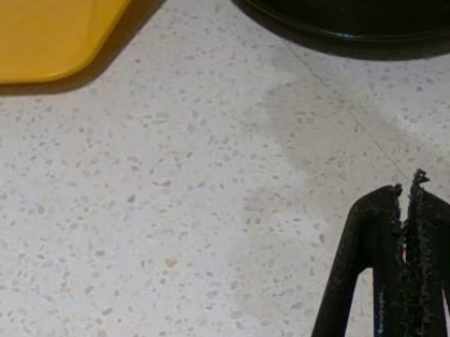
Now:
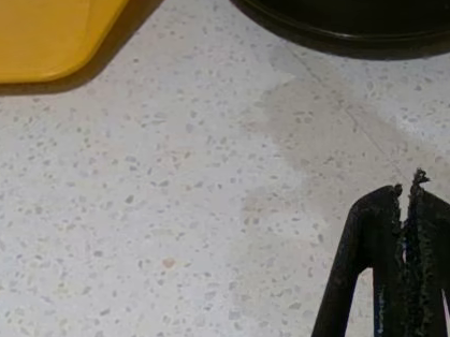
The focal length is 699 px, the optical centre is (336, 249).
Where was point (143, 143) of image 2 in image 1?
[145, 143]
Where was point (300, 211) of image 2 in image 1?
[301, 211]
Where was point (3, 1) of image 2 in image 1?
[6, 2]
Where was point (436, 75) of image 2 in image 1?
[437, 76]
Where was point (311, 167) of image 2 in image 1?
[313, 168]
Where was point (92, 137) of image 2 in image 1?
[95, 137]
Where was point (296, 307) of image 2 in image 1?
[298, 307]
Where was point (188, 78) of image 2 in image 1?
[190, 79]
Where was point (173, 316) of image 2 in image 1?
[175, 315]
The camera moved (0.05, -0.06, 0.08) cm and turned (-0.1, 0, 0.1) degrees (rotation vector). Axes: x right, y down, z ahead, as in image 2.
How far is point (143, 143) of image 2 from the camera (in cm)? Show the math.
Same point in image 1: (145, 143)
Lens distortion: small
Corrected for the turn = (145, 143) rotated by (0.1, 0, -0.1) degrees = (145, 142)
Shift in x = 145 - 143 = 2 px, too small to triangulate
Depth by eye ≈ 34.0 cm
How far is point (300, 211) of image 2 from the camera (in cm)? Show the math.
Same point in image 1: (301, 211)
Lens distortion: small
Corrected for the turn = (301, 211) rotated by (0.1, 0, -0.1) degrees = (301, 210)
Shift in x = 301 - 300 = 1 px, too small to triangulate
Depth by eye ≈ 32.4 cm
